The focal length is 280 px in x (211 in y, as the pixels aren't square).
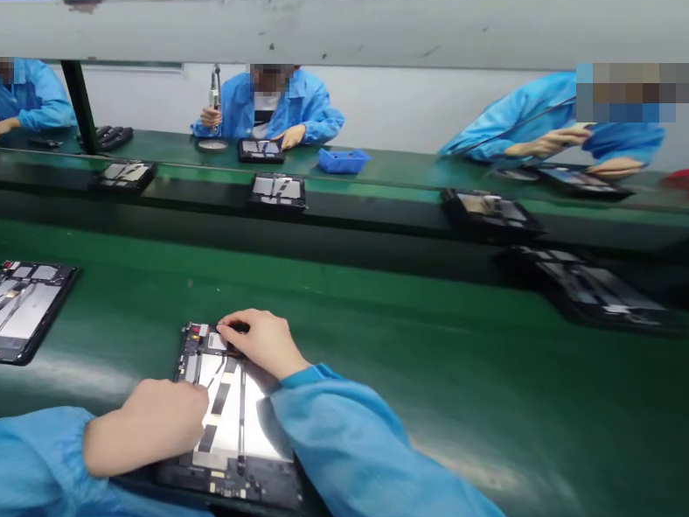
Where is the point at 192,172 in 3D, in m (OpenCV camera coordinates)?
(-0.571, -0.503, 1.095)

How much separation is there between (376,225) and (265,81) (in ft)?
2.563

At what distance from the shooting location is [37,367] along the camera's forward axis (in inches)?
9.52

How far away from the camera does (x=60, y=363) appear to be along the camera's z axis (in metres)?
0.263

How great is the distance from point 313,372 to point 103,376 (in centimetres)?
28.1

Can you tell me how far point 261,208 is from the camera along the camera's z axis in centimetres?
76.9

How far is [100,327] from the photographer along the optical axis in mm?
328

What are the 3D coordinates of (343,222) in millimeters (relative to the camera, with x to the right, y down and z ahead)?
(-1, -126, 851)

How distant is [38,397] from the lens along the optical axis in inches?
8.61

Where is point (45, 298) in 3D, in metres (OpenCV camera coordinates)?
(-0.457, 0.090, 0.300)

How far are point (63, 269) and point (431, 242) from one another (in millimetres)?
825

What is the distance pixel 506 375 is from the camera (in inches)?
23.19

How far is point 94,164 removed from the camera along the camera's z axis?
745mm

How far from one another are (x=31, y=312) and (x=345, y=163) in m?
1.053

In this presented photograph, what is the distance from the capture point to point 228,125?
117.1 centimetres

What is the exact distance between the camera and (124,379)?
0.967ft
